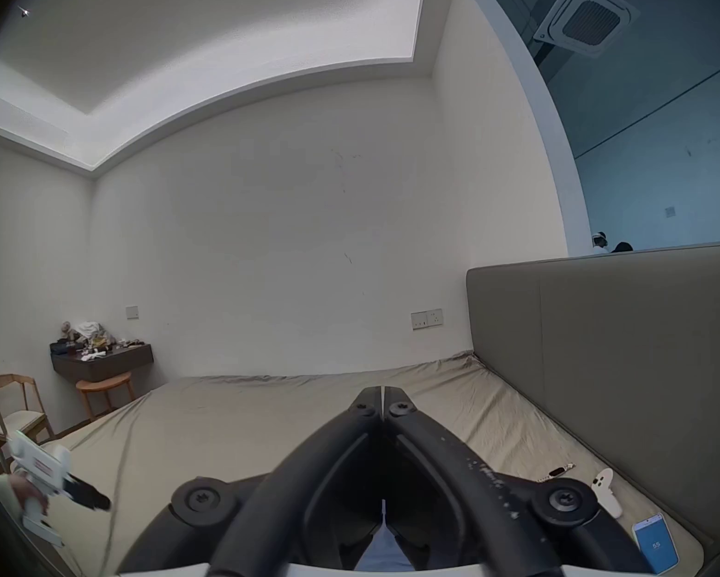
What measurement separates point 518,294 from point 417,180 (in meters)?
0.933

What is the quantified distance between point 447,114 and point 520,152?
0.834 meters

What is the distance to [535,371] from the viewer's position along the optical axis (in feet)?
2.281

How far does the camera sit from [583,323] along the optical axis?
0.456m

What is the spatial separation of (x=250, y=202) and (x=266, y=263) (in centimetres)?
40.5

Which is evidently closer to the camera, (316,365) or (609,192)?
(316,365)

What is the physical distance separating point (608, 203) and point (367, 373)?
557.8 centimetres

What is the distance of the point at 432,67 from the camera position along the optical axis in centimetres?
128.2

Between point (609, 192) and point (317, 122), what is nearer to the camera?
point (317, 122)

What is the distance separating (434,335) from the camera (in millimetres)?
1429

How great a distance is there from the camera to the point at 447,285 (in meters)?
1.414

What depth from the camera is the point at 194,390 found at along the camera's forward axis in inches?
52.02

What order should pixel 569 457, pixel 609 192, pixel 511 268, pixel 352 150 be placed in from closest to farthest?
pixel 569 457 < pixel 511 268 < pixel 352 150 < pixel 609 192

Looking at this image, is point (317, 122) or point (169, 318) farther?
point (169, 318)

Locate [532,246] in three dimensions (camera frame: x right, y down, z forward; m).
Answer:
(0.579, -0.139, 0.748)

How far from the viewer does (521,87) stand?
559 millimetres

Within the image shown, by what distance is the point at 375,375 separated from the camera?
54.06 inches

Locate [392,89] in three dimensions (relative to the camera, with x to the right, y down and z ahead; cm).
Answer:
(18.4, -131.9, 140.8)

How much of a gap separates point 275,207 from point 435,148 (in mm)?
1039

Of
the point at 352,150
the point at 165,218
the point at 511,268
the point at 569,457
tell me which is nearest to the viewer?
the point at 569,457

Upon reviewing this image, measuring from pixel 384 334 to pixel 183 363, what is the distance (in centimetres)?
143.6

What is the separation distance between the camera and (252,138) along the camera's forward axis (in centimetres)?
148.6

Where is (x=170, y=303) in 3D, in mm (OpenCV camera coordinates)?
(-1348, 120, 1563)
